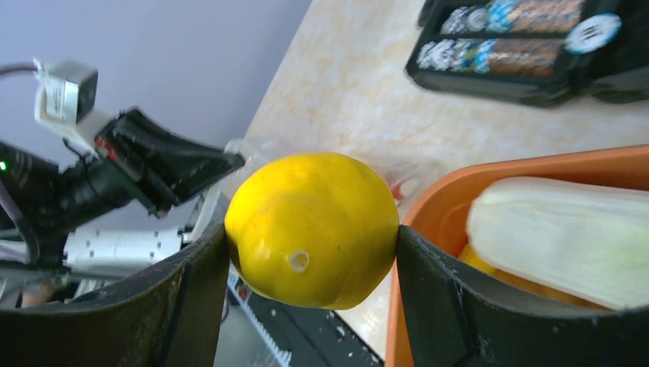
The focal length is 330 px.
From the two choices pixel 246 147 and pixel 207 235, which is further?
pixel 246 147

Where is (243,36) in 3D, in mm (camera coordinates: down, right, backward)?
(-362, -196, -798)

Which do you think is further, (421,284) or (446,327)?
(421,284)

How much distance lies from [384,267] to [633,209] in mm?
160

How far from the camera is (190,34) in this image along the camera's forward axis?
72.8 centimetres

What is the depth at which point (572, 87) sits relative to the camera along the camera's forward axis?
0.34 meters

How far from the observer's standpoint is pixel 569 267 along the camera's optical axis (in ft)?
0.64

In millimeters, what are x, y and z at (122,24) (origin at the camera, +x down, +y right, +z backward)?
(-321, -402, -650)

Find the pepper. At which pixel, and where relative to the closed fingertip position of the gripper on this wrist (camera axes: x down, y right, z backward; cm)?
[314, 227], offset (-0.6, 0.0, 3.6)

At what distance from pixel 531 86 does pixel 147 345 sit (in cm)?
41.0

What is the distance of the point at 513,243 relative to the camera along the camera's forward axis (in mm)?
218

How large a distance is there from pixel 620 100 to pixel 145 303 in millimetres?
401

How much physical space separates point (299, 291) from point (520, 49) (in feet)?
1.24

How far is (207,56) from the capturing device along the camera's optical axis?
0.77 meters

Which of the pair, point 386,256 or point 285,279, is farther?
point 386,256

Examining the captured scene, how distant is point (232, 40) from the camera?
2.576 ft

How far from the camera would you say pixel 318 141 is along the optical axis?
63.8cm

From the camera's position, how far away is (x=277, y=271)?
11.0 cm
